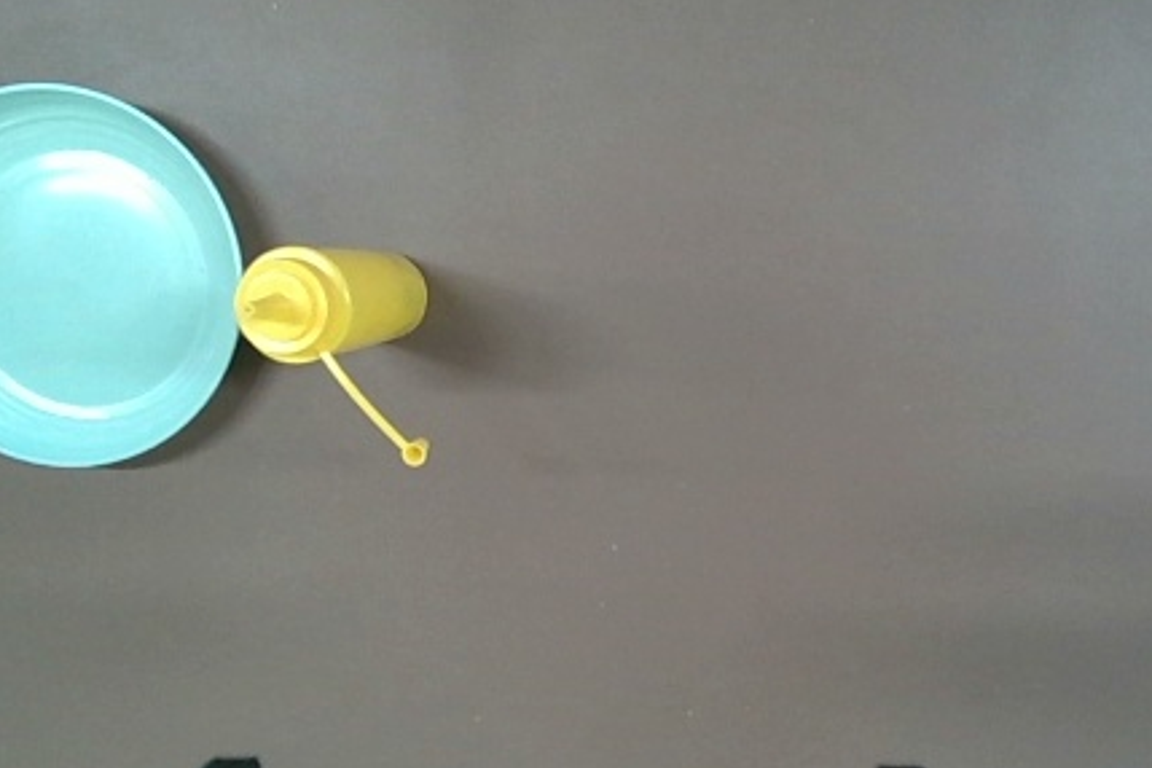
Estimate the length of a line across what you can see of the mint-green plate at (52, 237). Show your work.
Actual span ≈ 19.9 cm
Edge pixels: (55, 84), (55, 465)
Span in pixels = 465 - 84 = 381 px
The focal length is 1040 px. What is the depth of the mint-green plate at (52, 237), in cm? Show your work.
Distance = focal length · actual span / span in pixels = 1040 · 19.9 / 381 = 54.3 cm
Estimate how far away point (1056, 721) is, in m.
0.583
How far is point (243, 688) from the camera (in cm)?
59.6
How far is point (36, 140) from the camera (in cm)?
54.3
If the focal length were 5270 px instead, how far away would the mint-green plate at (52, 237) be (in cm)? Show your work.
Distance = focal length · actual span / span in pixels = 5270 · 19.9 / 381 = 275.3 cm
